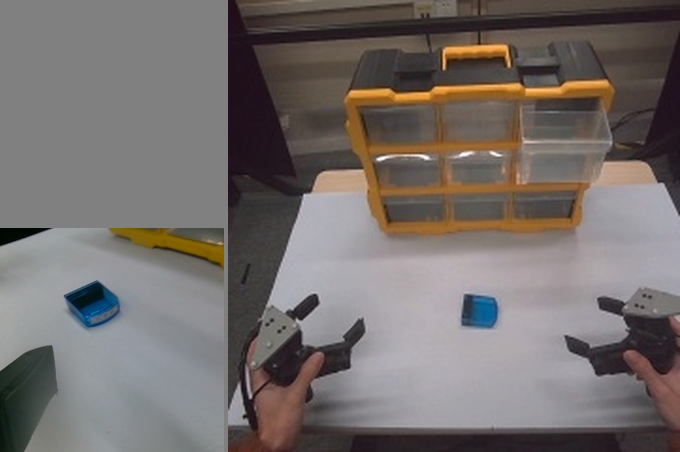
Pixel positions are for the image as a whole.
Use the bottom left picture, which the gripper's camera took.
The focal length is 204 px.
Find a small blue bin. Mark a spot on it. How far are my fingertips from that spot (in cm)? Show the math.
Where the fingertips would meet: pixel (146, 351), depth: about 11.2 cm
Small blue bin: pixel (92, 303), depth: about 26.3 cm
Forward = object depth - fingertip depth = 26.3 - 11.2 = 15.1 cm
Right of the fingertips: about -5.7 cm
Down from the fingertips: about -5.3 cm
Straight-line distance = sqrt(forward^2 + right^2 + down^2) = sqrt(15.1^2 + (-5.7)^2 + (-5.3)^2) = 17.0 cm
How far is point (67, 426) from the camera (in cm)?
15.9
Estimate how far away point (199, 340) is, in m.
0.204
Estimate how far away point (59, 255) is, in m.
0.396
